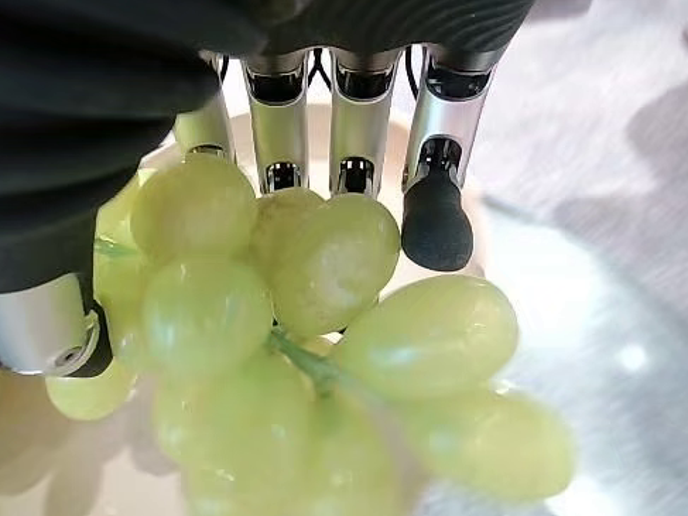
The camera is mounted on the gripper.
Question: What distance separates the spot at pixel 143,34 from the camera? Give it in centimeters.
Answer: 4.7

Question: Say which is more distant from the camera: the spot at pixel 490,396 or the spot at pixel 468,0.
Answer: spot at pixel 490,396

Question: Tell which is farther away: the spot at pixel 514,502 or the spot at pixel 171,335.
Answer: spot at pixel 514,502

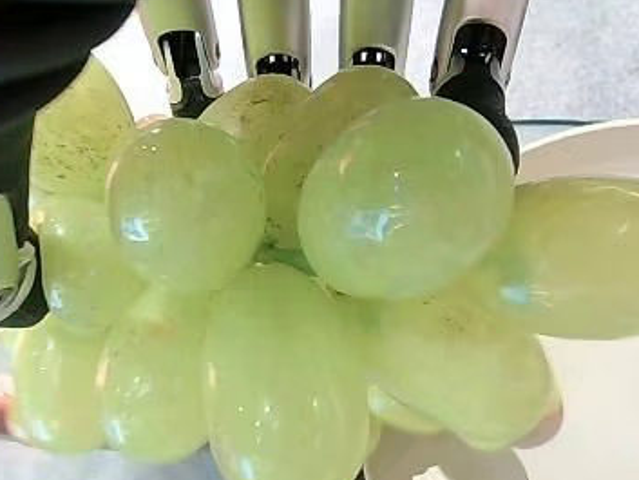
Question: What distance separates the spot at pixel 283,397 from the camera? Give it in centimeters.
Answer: 8.5

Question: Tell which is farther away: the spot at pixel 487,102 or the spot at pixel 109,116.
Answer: spot at pixel 487,102

